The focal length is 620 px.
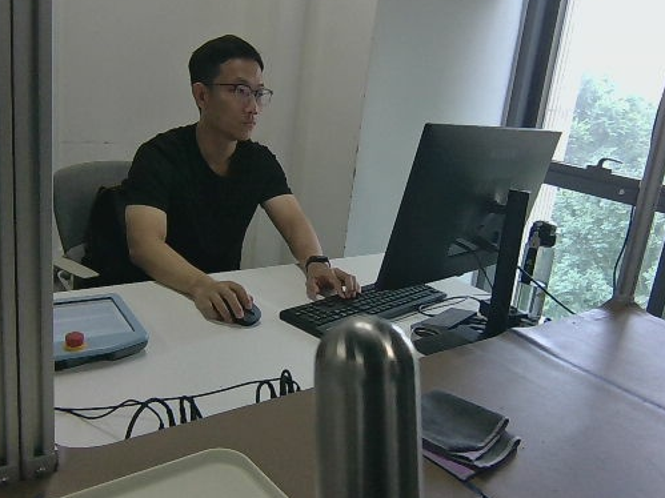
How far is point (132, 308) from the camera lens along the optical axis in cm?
126.6

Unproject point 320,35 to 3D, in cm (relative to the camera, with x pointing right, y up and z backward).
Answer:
(-4.8, 86.4, -249.0)

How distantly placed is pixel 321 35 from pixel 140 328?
1728 millimetres

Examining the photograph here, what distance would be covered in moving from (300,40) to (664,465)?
87.26 inches

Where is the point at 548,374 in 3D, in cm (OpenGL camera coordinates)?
(33.4, -19.5, -96.6)

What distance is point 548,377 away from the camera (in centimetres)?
95.6

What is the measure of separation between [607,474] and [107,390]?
70.7 cm

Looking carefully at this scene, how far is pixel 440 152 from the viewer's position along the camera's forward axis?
41.77 inches

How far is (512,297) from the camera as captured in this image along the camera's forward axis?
133.8 cm

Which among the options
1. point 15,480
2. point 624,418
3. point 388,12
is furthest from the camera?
point 388,12

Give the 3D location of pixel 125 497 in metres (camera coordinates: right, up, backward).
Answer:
(-0.196, -0.236, -0.590)

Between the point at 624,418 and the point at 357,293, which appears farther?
the point at 357,293

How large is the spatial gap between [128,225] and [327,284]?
525 mm

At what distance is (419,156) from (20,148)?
2.160 ft

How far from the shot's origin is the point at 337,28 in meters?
2.417

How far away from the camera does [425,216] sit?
3.628 feet

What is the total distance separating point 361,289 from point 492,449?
0.775m

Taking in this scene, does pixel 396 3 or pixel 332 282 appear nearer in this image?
pixel 332 282

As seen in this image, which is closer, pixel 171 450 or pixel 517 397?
pixel 171 450

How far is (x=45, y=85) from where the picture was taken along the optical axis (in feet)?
1.641

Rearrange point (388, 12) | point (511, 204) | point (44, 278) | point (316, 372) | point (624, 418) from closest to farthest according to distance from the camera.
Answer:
point (316, 372)
point (44, 278)
point (624, 418)
point (511, 204)
point (388, 12)

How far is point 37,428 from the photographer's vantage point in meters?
0.585

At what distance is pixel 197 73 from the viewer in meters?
1.580
